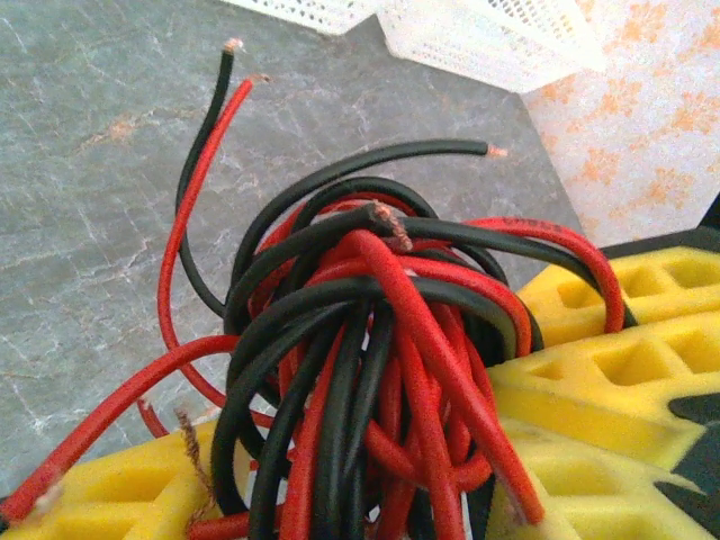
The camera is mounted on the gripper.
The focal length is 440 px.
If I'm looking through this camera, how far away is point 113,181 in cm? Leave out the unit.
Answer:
24.4
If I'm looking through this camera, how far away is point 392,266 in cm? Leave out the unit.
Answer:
6.0
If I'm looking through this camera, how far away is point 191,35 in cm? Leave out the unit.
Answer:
31.7
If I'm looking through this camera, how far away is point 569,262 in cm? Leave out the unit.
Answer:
8.3
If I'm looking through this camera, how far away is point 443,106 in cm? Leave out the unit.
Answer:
49.6
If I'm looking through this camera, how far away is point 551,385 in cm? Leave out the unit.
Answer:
8.5
